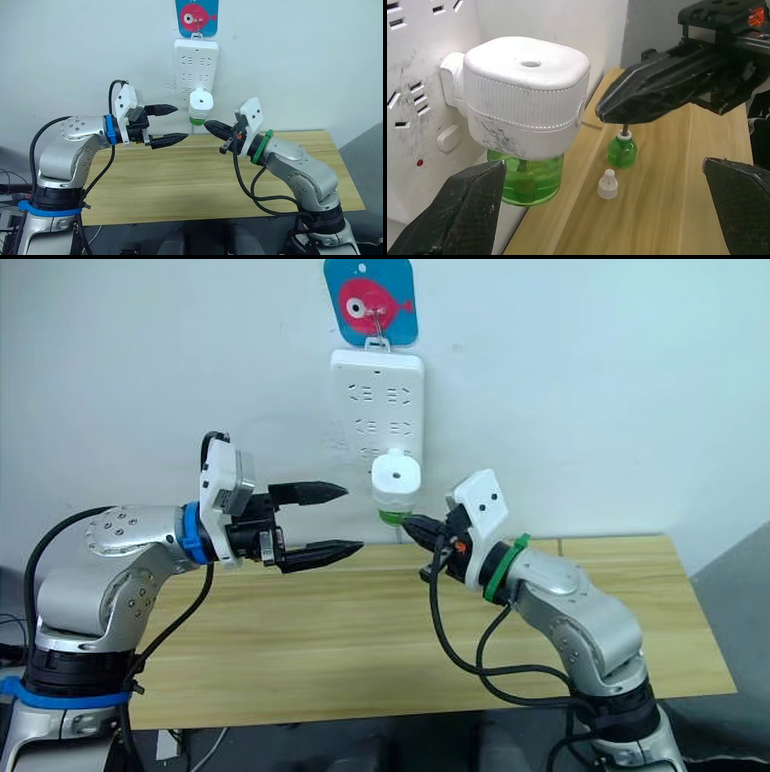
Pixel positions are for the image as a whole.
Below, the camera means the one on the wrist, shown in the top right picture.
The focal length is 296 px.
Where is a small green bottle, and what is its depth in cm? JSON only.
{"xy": [623, 150], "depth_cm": 42.0}
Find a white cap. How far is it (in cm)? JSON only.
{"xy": [606, 183], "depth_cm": 38.1}
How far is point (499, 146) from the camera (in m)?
0.139
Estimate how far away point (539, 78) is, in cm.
11.7
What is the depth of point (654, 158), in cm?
45.4
